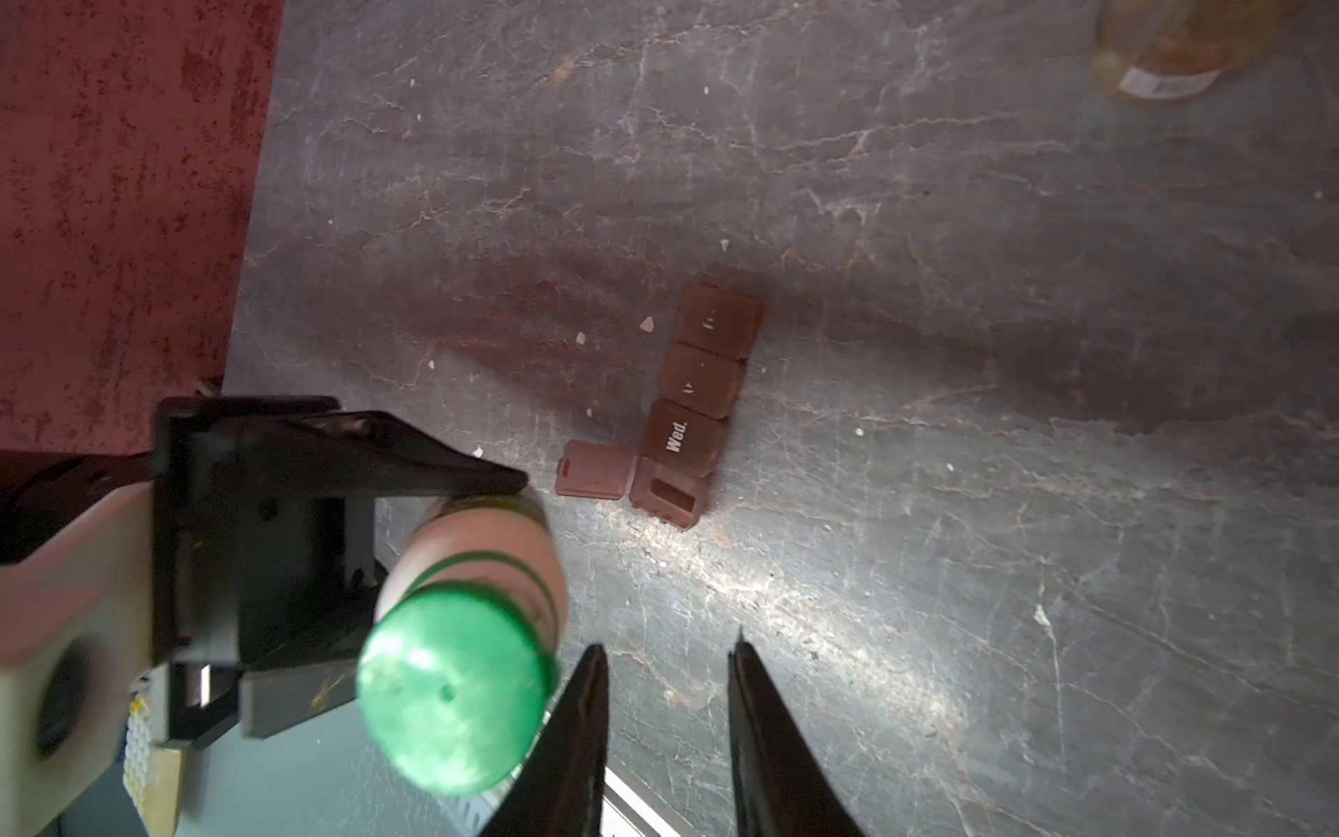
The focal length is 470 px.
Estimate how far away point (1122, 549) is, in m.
0.18
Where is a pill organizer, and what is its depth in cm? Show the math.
Position in the image: (695, 405)
Opposite edges: (629, 497), (692, 282)
Size in the image = sqrt((692 - 629)**2 + (497 - 282)**2) = 224 px
Actual size ~ 11.0 cm
Distance from the camera = focal length * actual size / size in the image = 470 * 11.0 / 224 = 23.1 cm
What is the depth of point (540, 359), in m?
0.31
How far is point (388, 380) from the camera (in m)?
0.39
